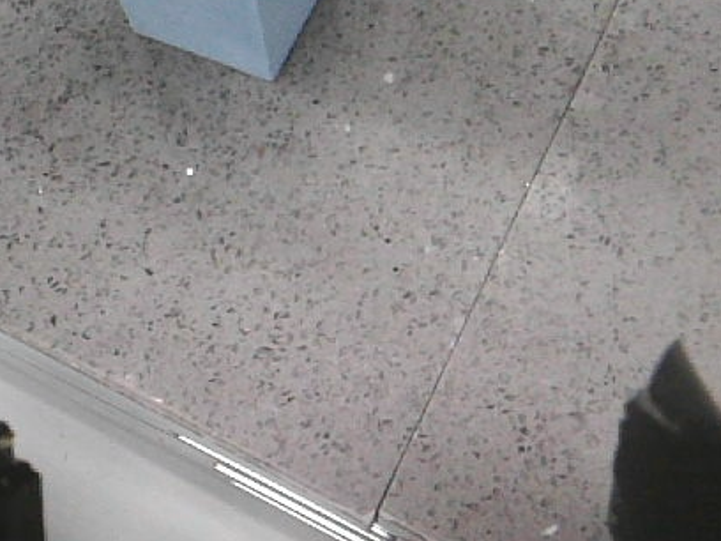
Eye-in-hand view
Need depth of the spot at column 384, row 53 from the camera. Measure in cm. ~31.8 cm
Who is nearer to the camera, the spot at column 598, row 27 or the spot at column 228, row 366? The spot at column 228, row 366
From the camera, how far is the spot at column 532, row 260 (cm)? ~29.0 cm
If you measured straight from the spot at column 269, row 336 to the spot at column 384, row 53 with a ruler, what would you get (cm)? ~11.4 cm
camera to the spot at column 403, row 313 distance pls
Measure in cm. ~28.4 cm
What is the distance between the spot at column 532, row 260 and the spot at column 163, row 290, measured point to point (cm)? ~12.2 cm
